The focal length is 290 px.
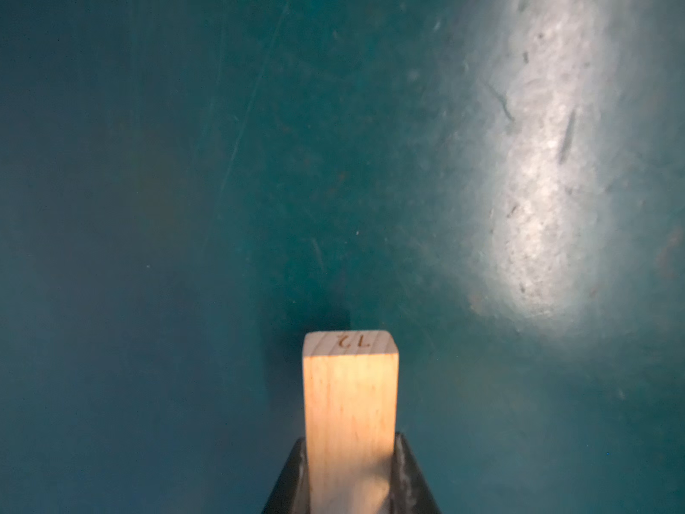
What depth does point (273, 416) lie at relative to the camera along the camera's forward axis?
0.114 metres

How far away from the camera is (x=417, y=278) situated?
3.93 inches

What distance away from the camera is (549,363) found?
0.103 metres

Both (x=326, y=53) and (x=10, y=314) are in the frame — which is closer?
(x=326, y=53)

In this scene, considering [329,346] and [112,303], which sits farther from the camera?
[112,303]

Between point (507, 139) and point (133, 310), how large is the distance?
0.141m

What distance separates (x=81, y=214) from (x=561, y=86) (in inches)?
6.24

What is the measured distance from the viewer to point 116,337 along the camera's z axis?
0.112 metres

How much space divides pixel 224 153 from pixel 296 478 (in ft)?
0.300

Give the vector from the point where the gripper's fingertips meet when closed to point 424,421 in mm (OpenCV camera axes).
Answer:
(33, 3, 21)

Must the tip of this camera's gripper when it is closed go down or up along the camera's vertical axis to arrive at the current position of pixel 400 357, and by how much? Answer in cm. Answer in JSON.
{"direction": "up", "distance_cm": 2.3}

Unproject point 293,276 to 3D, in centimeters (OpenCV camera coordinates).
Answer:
(-1.8, 0.7, 10.3)

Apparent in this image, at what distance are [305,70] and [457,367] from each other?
0.348ft

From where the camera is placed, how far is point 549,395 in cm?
10.5

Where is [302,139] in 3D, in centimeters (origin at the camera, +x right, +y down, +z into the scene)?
(-1.3, -3.4, 9.4)

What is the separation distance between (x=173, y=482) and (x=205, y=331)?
7.5 centimetres

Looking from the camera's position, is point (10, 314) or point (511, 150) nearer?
point (511, 150)

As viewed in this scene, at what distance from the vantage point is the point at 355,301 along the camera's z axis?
0.103 metres

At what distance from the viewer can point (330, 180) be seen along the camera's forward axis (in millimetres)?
96

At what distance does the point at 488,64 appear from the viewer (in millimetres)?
87

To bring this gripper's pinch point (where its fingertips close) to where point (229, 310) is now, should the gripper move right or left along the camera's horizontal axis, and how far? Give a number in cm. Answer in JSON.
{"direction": "left", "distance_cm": 4.2}

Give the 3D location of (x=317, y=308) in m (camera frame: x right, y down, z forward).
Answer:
(-0.009, 0.018, 0.104)

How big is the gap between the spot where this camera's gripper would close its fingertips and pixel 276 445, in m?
0.042

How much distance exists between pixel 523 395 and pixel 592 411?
2.7 centimetres

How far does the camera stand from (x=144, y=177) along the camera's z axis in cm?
9.9
